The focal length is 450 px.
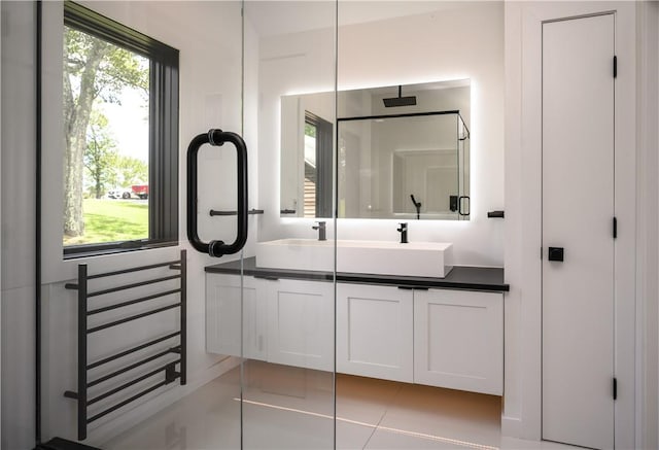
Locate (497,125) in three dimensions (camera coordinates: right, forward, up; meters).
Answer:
(1.10, 2.97, 0.65)

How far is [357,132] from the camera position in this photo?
3352 mm

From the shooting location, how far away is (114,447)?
1.40 m

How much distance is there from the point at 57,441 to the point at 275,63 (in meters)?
1.37

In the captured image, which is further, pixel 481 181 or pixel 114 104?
pixel 481 181

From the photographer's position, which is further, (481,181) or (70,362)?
(481,181)

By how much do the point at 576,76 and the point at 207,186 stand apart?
2.06 meters

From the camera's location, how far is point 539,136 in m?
2.40

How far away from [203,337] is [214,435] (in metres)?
0.28

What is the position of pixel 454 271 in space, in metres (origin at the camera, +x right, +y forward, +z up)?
(0.80, 2.91, -0.30)

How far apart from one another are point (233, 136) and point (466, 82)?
2319 mm

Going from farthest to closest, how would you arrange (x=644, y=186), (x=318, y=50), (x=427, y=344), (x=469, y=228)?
1. (x=469, y=228)
2. (x=427, y=344)
3. (x=644, y=186)
4. (x=318, y=50)

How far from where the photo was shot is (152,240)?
131 cm

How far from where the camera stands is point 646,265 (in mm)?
2137

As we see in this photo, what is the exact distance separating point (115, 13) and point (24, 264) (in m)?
0.90

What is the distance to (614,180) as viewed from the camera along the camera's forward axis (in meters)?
2.27

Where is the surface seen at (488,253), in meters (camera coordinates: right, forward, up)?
(1.06, 3.04, -0.19)

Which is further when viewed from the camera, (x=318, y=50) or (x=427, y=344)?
(x=427, y=344)

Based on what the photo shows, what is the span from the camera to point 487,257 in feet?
9.98

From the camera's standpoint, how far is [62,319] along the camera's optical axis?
1.46m

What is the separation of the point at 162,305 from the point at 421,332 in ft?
5.54

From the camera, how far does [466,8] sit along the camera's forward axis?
3008mm

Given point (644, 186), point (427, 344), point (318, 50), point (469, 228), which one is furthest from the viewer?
point (469, 228)
